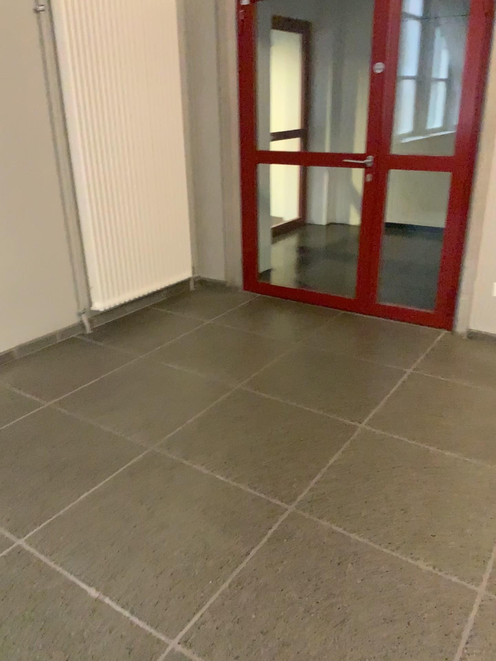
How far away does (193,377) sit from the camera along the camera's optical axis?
10.2 feet

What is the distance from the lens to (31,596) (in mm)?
1736

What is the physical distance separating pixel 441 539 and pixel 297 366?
1436 mm

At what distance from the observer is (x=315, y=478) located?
7.41 ft

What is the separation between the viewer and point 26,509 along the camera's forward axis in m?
2.10

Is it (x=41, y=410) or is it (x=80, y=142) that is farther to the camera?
(x=80, y=142)

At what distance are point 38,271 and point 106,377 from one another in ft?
2.74

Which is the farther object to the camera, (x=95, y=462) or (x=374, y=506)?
(x=95, y=462)

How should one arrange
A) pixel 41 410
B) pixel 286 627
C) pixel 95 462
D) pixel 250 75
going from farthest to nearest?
1. pixel 250 75
2. pixel 41 410
3. pixel 95 462
4. pixel 286 627

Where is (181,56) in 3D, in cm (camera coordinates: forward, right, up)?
(386, -46, 187)

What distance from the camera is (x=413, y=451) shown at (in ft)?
7.89

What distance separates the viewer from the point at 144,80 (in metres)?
3.62

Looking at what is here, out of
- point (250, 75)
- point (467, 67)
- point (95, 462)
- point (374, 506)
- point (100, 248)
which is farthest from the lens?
point (250, 75)

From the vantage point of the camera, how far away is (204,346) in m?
3.51

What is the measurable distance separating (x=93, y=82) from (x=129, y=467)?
232 cm

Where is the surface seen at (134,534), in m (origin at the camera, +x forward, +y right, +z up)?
(1.97, -0.40, -0.76)

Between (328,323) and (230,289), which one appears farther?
(230,289)

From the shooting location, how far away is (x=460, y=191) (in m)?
3.31

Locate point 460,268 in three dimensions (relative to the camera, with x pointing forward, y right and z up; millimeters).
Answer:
(3465, 1340, 345)

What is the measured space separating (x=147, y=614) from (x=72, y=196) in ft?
8.41

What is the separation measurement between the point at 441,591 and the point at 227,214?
10.7 feet

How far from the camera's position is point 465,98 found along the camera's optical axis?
3164 millimetres

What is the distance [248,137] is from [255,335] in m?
1.50
